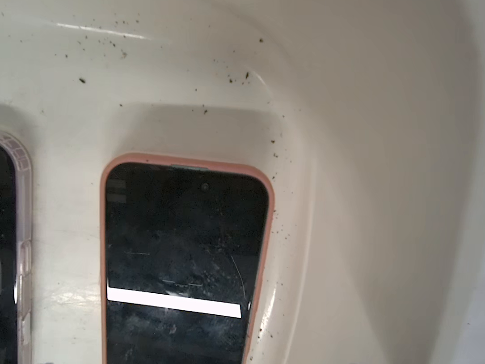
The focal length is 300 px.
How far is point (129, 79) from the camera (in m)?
0.133
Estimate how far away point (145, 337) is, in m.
0.154
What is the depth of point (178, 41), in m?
0.129
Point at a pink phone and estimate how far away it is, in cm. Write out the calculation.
Location: (182, 301)
Edge pixels: (102, 290), (256, 307)
Apparent span = sqrt((256 - 102)^2 + (307 - 290)^2) = 155 px
Physical span ≈ 7.6 cm
Distance = focal length * physical span / apparent span = 300 * 7.6 / 155 = 14.7 cm
